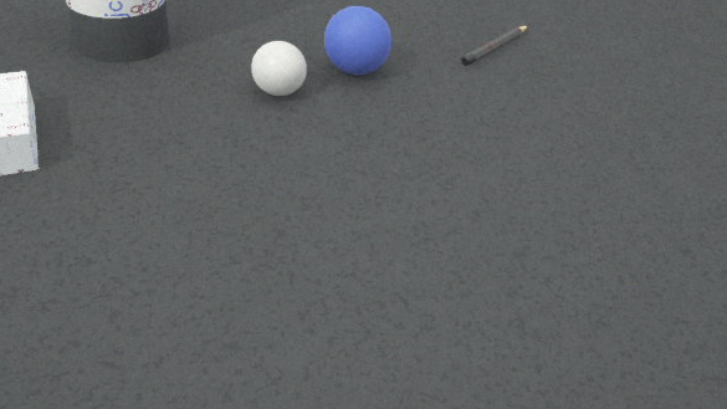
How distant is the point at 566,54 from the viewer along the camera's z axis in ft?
2.214

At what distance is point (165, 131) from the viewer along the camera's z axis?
53.3 cm

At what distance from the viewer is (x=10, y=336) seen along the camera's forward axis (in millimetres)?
387

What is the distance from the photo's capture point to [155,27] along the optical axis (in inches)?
23.75

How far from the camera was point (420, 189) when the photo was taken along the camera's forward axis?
499 mm

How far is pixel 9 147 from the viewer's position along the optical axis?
47.2 centimetres

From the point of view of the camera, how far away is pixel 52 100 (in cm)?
55.4

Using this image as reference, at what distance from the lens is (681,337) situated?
0.408 meters
